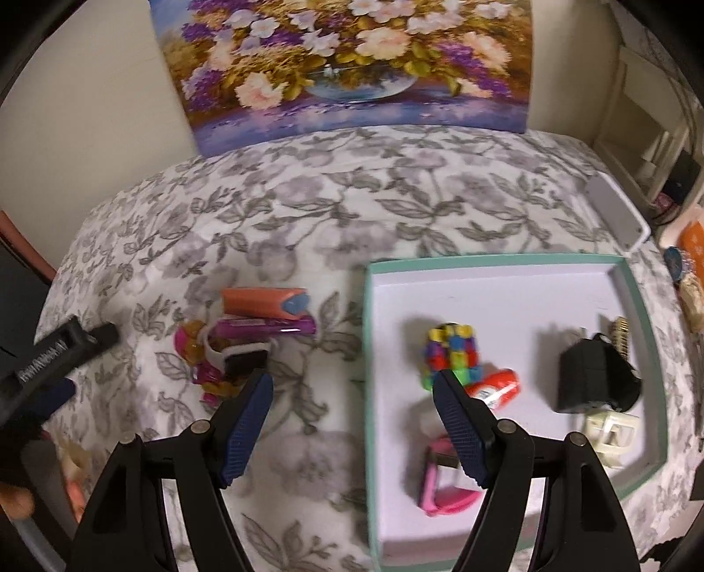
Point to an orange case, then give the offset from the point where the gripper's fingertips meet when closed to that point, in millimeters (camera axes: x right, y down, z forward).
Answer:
(262,302), offset (-69, -36, 72)

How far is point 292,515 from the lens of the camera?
153 mm

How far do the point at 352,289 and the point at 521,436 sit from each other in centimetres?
18.4

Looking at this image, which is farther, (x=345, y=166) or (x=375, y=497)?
(x=345, y=166)

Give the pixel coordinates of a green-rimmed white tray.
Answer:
[640,321]

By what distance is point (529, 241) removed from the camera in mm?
231

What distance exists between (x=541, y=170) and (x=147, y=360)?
55.3cm

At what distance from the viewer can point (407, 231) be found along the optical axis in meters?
0.246

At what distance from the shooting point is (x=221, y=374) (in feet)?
0.622

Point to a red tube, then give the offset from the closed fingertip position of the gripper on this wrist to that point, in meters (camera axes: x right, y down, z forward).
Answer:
(495, 390), offset (0.096, 0.022, 0.026)

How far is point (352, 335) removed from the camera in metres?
0.214

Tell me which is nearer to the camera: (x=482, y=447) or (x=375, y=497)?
(x=482, y=447)

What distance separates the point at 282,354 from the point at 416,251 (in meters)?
0.149

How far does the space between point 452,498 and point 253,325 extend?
0.194 m

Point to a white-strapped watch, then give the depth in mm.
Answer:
(244, 359), 187 mm

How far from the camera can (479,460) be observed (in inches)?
2.52

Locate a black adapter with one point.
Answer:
(592, 381)

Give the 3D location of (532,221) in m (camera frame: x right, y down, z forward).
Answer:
(0.202, -0.091, 0.242)

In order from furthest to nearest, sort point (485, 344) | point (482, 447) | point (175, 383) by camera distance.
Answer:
point (175, 383) > point (485, 344) > point (482, 447)

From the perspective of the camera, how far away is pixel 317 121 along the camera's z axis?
1.171ft

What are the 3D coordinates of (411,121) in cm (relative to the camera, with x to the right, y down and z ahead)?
(9.5, -28.4, 34.8)

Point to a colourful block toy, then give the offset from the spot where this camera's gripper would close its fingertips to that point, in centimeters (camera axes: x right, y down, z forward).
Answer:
(449, 354), offset (6.1, -0.4, 3.0)

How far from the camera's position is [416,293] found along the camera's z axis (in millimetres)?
219
